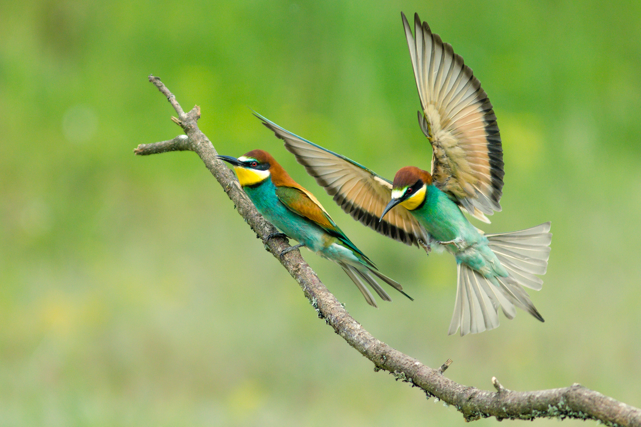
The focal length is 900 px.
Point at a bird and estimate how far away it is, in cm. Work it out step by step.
Pixel: (443, 189)
Edges: (402, 15), (510, 317)
Span in the image = √((510 - 402)² + (317 - 15)²) = 321 px
Physical span ≈ 33.0 cm
Distance from the camera = focal length × physical span / span in the image = 900 × 33.0 / 321 = 92.5 cm
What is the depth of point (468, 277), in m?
0.966
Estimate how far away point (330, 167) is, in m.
0.955
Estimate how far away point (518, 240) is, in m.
0.977
